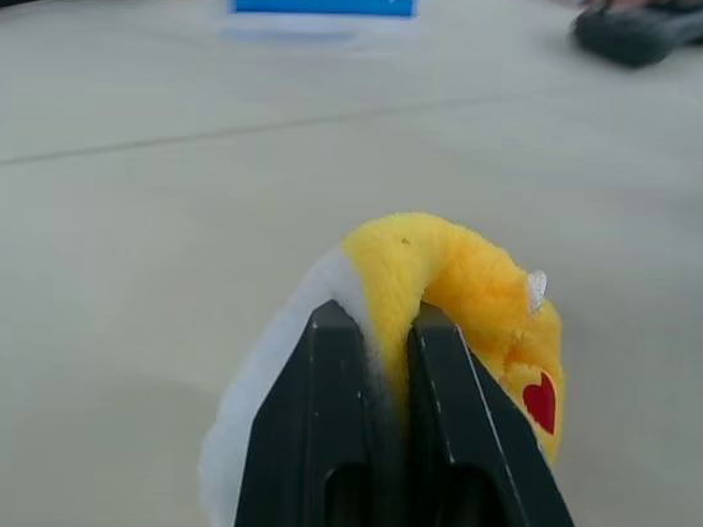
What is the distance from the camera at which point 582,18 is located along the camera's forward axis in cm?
45.2

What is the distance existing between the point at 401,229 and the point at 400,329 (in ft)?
0.085

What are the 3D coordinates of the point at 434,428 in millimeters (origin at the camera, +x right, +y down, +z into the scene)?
(10, 20, 60)

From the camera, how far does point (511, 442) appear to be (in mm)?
60

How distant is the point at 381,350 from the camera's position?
7.3 centimetres

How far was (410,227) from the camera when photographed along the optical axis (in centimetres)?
9.7

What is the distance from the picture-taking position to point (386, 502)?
6.6 cm

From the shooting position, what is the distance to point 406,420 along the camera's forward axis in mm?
70

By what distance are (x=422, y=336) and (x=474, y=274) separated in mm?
34

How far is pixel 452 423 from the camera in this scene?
0.060 metres

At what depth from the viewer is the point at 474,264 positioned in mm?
103

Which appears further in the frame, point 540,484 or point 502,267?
point 502,267

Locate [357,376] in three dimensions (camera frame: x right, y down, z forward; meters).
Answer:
(0.001, 0.015, 0.065)

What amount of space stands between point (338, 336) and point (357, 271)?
0.018m

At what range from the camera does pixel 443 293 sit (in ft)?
0.323

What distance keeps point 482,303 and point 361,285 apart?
0.102 ft

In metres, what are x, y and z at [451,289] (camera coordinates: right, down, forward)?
(0.020, 0.005, 0.099)
